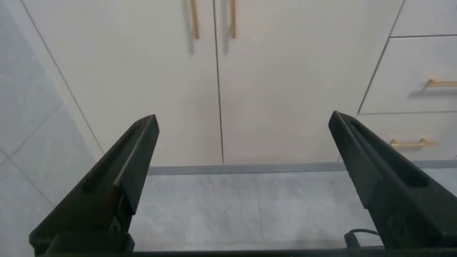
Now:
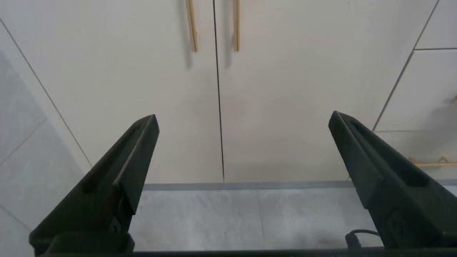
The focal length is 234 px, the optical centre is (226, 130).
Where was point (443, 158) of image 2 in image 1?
[422, 140]
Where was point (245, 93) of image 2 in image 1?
[241, 77]
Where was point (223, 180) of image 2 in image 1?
[222, 163]
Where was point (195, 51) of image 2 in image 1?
[197, 38]
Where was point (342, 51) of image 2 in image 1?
[327, 38]
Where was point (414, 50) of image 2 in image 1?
[390, 37]
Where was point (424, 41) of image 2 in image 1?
[398, 29]
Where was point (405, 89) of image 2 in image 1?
[385, 73]
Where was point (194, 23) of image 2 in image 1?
[196, 14]
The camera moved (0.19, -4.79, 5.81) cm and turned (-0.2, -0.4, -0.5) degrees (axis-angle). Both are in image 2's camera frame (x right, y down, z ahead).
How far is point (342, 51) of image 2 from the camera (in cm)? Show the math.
Same point in image 1: (327, 38)
Lens distortion: small
With the camera's turn undone = (327, 38) rotated by (0.2, 0.4, 0.5) degrees = (330, 38)
Disparity in y = 38 − 51 = -13 px
Pixels from centre = 38 − 130 = -92 px
Depth = (focal length × move down − pixels from centre × move ahead) ÷ disparity = (234 × (-4.79) − (-92) × 5.81) ÷ (-13) = (-1120.86 − (-534.52)) ÷ (-13) = -586.34 ÷ (-13) = 45.1 cm
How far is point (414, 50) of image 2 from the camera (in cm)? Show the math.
Same point in image 1: (390, 37)
Lens distortion: small
With the camera's turn undone = (390, 37) rotated by (0.2, 0.4, 0.5) degrees = (393, 37)
Disparity in x = 393 − 414 = -21 px
Pixels from centre = 393 − 226 = 167 px
Depth = (focal length × move right − pixels from centre × move ahead) ÷ disparity = (234 × 0.19 − 167 × 5.81) ÷ (-21) = (44.46 − 970.27) ÷ (-21) = -925.81 ÷ (-21) = 44.1 cm
